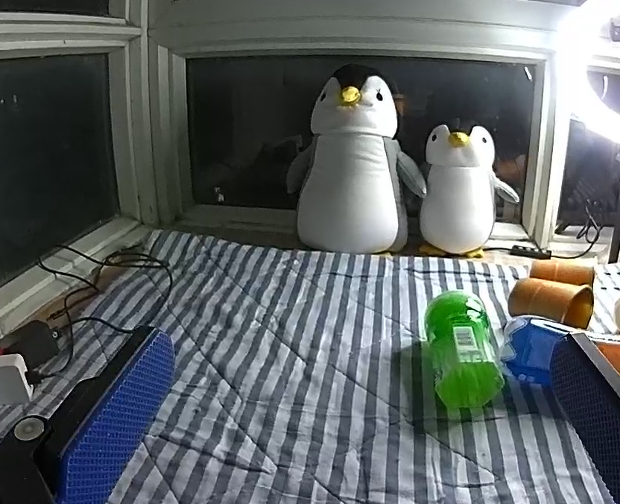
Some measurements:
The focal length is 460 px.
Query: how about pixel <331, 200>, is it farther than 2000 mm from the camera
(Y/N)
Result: N
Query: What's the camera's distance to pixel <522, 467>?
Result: 322 mm
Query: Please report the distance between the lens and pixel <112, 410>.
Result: 88 mm
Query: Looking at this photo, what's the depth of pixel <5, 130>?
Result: 543 mm
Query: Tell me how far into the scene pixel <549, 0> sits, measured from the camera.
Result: 582 mm
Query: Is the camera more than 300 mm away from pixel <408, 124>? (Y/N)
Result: Y
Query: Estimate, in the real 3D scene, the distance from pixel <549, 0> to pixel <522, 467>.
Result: 674 mm
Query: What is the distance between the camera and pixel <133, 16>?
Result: 718 mm
